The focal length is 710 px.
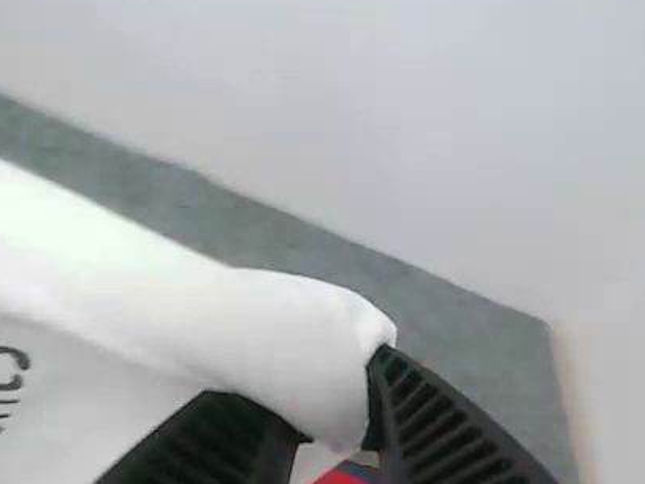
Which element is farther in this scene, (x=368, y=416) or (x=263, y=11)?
(x=263, y=11)

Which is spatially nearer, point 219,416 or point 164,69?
point 219,416

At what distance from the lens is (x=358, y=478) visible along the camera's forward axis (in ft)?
1.504

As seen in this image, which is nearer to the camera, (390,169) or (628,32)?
(628,32)

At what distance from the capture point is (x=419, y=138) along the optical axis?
0.556 metres

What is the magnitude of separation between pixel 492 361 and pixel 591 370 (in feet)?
0.342

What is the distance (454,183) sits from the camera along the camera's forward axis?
588 millimetres

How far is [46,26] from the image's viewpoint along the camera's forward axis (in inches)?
20.08

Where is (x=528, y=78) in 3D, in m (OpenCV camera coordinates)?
(0.150, -0.119, 0.508)

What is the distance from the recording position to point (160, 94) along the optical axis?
544mm

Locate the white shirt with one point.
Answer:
[106,297]

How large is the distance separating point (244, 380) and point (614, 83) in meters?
0.468

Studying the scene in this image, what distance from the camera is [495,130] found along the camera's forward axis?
0.546 meters

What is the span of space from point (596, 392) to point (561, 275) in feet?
0.375

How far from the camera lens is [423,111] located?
537 mm

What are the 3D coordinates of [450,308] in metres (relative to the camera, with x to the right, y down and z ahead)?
(0.120, 0.063, 0.663)

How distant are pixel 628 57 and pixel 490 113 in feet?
0.343

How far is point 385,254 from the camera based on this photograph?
2.156ft
